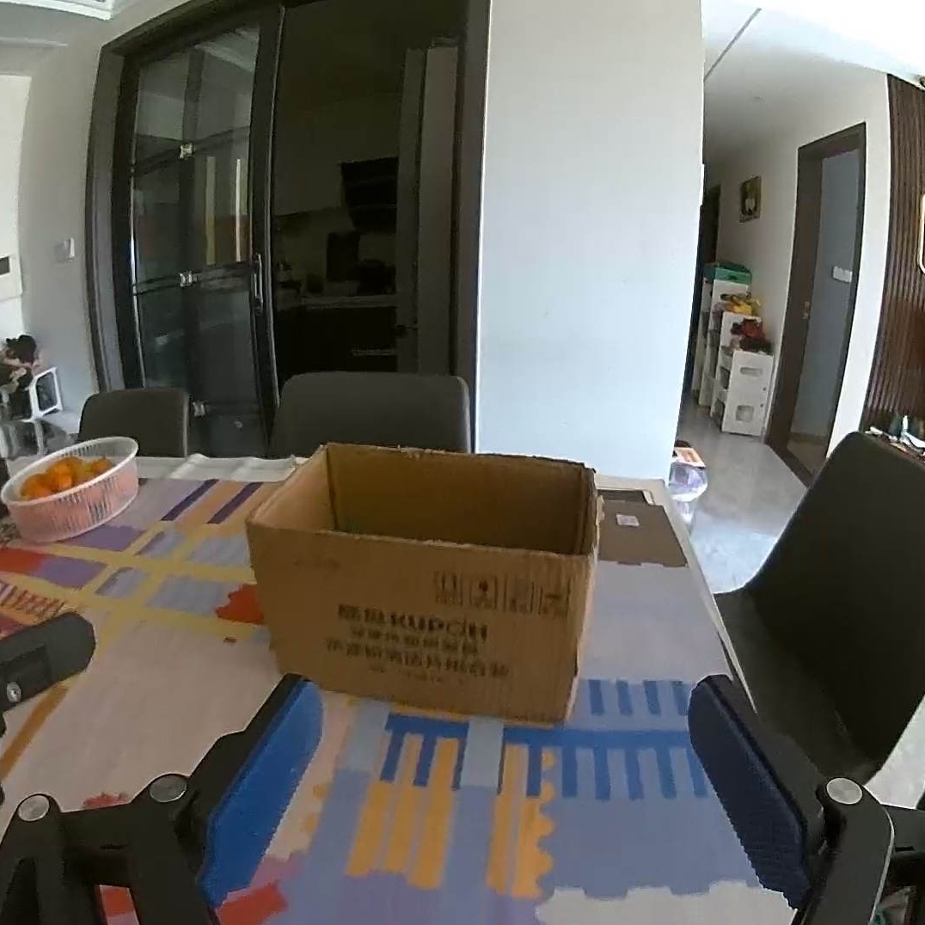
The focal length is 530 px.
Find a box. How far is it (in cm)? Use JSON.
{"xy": [413, 576], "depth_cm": 32.0}
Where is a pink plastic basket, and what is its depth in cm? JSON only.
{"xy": [56, 517], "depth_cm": 54.6}
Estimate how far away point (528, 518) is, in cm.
45.1
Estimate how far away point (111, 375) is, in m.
1.628
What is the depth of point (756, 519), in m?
2.349
